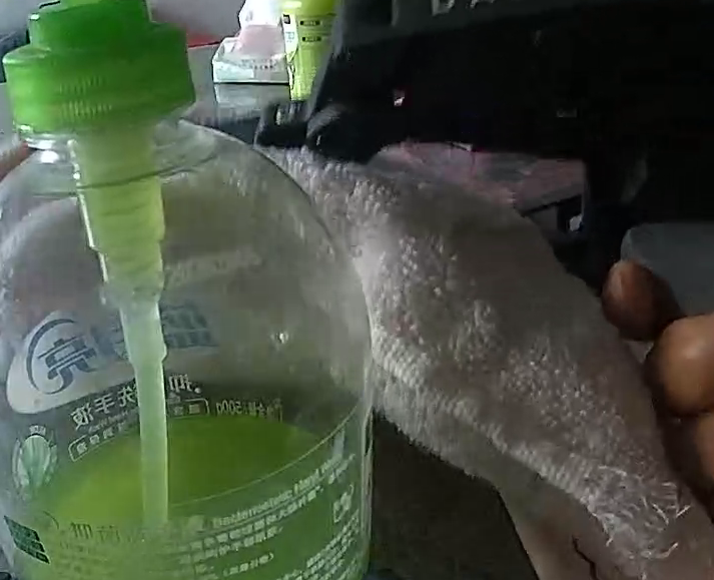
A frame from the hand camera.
Give an estimate of the distance between the spot at (404, 268) and the spot at (662, 130). I need it in centimeters. A rough figure will do.
Answer:
~7 centimetres
I need to know: is the spot at (662, 130) nearer the camera than the spot at (35, 336) is?
Answer:
No
Which is nearer in depth, the spot at (450, 96) or the spot at (601, 444)?
Answer:
The spot at (601, 444)
Let me know the depth of the spot at (404, 268). I need it in centimeters. A rough figure will do.
Answer:
~16 centimetres
From the camera, how far is the spot at (308, 127)? I need it in centimeters. A rough figure will do.
Answer:
~18 centimetres
How far is the spot at (147, 400) from the spot at (308, 127)? I need it in centimeters. A rough figure will do.
Answer:
~10 centimetres
Distance of the spot at (147, 400) from the lens? I need it in centimeters. A rough figure will do.
Answer:
~10 centimetres
